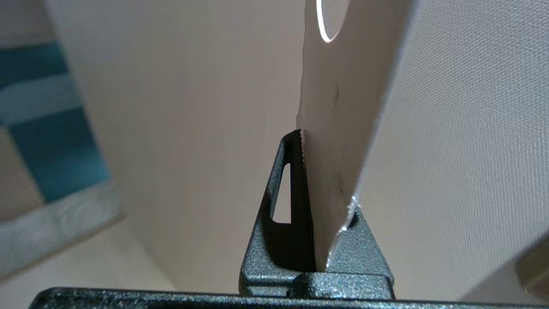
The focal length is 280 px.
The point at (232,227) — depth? 40.6 cm
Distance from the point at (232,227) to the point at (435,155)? 30.8 cm
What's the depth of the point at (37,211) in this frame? 106.6 cm
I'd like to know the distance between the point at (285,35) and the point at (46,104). 196.0 cm
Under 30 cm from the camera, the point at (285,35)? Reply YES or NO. YES
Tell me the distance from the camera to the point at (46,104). 160.3 cm
